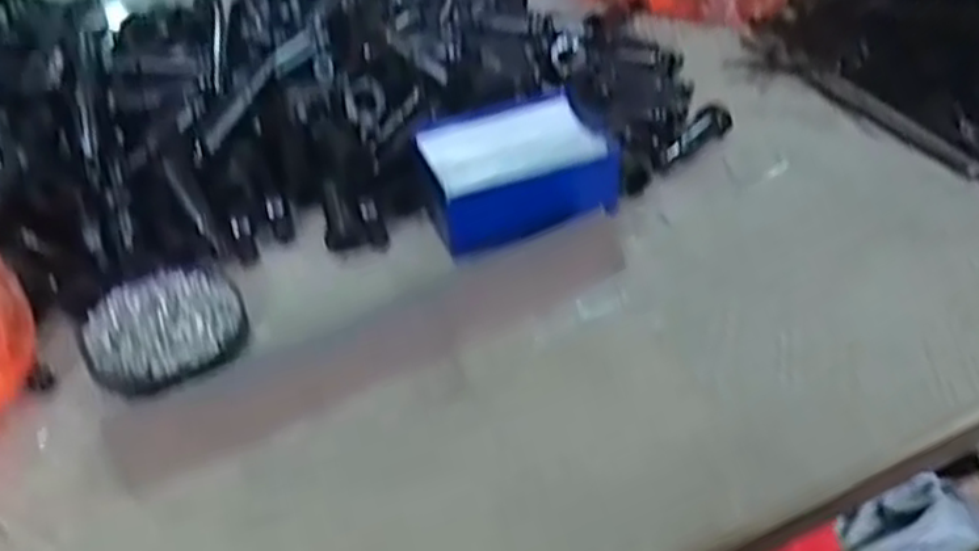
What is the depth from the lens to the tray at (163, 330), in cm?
49.3
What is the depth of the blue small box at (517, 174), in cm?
55.6
